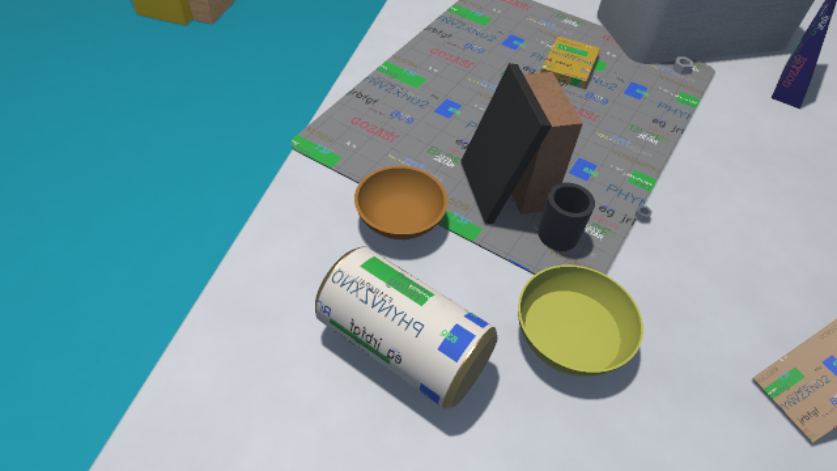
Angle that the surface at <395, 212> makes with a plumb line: 90 deg
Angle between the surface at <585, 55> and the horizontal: 0 deg
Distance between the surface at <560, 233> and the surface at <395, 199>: 15.0 centimeters
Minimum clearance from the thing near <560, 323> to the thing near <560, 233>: 3.5 centimeters
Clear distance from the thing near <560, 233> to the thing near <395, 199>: 8.3 centimeters
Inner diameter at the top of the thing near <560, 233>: 3.1 centimeters
